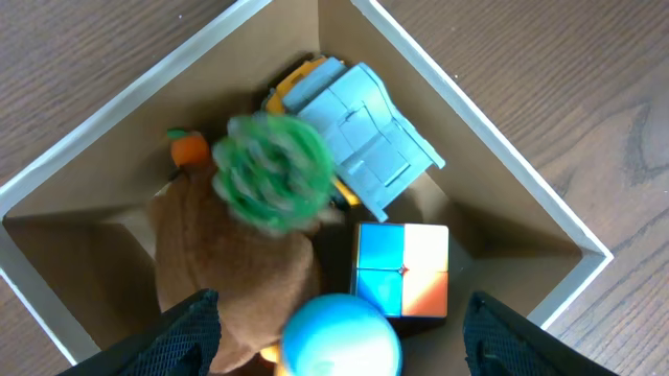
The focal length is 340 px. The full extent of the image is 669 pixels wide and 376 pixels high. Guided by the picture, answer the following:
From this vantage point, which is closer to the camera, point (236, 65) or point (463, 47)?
point (236, 65)

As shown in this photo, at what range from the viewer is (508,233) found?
0.199 meters

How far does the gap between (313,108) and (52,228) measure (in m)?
0.135

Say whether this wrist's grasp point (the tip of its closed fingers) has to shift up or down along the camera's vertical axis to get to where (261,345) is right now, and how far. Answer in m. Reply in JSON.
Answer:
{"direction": "down", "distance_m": 0.040}

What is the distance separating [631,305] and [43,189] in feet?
1.181

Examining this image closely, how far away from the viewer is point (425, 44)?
10.02 inches

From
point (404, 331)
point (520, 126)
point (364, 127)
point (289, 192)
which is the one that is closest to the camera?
point (289, 192)

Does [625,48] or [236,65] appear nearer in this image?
[236,65]

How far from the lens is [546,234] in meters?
0.165

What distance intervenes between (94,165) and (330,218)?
0.440 feet

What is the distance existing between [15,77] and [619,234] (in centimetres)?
44.7

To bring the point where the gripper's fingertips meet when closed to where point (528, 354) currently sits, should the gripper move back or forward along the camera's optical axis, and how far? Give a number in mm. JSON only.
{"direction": "back", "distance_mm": 28}

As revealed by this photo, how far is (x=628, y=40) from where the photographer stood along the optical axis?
263mm

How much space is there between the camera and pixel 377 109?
16.2 centimetres

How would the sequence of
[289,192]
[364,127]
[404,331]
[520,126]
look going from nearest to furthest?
[289,192]
[364,127]
[404,331]
[520,126]

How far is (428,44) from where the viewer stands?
0.835ft

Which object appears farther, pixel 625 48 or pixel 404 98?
pixel 625 48

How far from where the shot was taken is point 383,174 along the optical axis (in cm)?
16.9

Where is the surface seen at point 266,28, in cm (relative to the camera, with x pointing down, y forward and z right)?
(-7.5, 15.9, -3.3)

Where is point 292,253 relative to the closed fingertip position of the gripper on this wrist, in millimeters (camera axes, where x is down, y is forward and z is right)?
(-2, 71, -21)

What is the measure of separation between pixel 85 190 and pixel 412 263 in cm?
16.6

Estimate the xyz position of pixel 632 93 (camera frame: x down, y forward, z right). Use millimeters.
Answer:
(-74, 258, 228)

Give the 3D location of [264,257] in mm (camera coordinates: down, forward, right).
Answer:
(32, 158, -34)

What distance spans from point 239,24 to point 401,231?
0.125 m

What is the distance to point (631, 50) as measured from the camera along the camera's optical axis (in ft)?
0.860

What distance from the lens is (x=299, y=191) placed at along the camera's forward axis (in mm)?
143

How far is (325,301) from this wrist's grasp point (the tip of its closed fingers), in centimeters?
6.4
